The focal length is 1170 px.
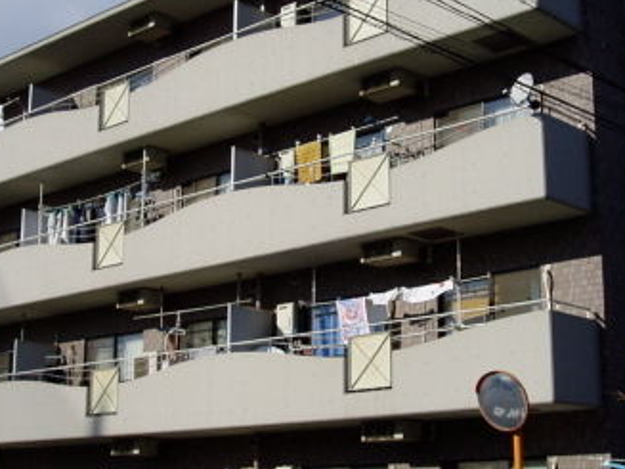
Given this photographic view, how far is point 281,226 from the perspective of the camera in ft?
70.4

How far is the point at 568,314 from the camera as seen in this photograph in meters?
17.9

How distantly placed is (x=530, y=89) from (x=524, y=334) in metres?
4.17

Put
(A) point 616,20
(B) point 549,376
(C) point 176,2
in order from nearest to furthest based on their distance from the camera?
1. (B) point 549,376
2. (A) point 616,20
3. (C) point 176,2

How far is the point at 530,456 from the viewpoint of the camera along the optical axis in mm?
19067

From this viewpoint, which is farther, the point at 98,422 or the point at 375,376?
the point at 98,422

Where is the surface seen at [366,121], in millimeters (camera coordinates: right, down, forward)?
(1027, -2166, 22526)

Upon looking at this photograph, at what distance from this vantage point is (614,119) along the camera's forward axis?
19841 mm

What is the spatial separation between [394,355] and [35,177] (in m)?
12.3

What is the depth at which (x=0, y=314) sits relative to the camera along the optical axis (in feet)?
92.8

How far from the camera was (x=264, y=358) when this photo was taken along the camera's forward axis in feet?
69.0

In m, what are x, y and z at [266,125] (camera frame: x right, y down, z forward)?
(-0.95, -2.25, 24.24)

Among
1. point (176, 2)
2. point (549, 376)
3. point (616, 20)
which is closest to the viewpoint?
point (549, 376)

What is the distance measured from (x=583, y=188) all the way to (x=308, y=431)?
706cm

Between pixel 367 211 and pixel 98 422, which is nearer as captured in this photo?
pixel 367 211

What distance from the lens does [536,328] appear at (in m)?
17.6

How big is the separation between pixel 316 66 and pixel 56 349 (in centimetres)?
1042

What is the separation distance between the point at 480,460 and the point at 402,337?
249cm

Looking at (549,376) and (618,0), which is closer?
(549,376)

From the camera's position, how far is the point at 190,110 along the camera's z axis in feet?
78.7

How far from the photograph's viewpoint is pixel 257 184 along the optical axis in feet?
78.2

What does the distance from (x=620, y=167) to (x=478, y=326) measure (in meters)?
3.87

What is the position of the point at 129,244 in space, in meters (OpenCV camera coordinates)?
(-3.81, 0.20, 24.31)
